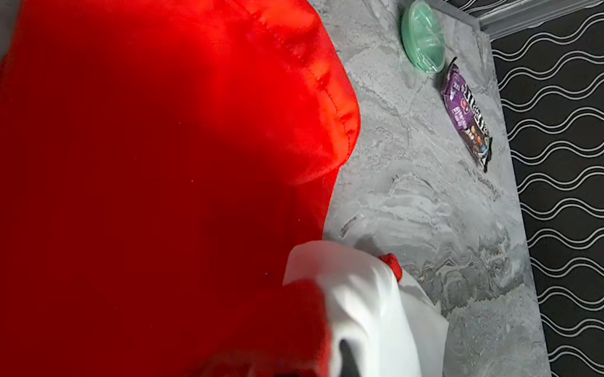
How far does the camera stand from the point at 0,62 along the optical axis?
16.5cm

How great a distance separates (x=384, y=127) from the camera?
0.358m

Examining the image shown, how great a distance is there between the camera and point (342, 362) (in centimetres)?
8.7

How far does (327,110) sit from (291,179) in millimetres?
49

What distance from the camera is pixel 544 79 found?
595mm

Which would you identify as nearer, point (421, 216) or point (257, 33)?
point (257, 33)

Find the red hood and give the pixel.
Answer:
(144,120)

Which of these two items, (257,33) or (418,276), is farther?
(418,276)

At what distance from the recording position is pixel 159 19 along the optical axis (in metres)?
0.203

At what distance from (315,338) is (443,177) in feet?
1.226

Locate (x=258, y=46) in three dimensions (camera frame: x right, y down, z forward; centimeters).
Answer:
(-2.6, -8.2, 23.4)

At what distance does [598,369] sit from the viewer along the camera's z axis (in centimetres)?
58.9

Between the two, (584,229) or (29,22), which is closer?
(29,22)

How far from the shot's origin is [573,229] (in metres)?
0.590

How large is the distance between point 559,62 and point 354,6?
1.397ft

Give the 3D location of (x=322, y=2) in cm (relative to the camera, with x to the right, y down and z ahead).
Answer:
(1.7, -14.6, 31.2)

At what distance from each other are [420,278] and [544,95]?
418mm

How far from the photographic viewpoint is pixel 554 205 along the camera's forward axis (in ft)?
1.991
